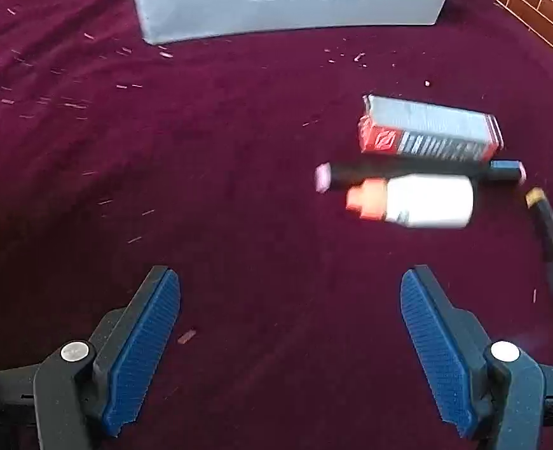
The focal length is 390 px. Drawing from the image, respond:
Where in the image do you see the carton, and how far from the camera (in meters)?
(431, 128), 0.226 meters

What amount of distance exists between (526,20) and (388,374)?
1.007 meters

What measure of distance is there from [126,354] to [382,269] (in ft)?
0.506

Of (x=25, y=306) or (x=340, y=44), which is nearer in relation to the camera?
(x=25, y=306)

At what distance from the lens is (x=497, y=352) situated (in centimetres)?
7.3

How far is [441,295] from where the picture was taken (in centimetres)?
9.7

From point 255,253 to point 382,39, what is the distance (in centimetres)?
24.2

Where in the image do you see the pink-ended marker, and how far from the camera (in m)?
[372,170], 0.224 m

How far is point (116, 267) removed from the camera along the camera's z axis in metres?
0.199

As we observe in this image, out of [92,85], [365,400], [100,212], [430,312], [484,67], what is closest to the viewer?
[430,312]

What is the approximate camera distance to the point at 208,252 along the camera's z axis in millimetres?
207

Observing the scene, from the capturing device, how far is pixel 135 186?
0.227 meters

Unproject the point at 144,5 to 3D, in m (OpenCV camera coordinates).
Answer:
(-0.109, -0.173, 0.265)

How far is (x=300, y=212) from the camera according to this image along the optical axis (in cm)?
22.1

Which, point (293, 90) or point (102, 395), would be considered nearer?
point (102, 395)

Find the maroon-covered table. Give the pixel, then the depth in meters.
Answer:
[93, 157], 0.238 meters

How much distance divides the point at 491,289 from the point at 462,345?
0.143 meters

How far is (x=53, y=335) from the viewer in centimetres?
17.5

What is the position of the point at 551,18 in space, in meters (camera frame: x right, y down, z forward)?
(0.672, -0.477, 0.670)

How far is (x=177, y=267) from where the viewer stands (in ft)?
0.661
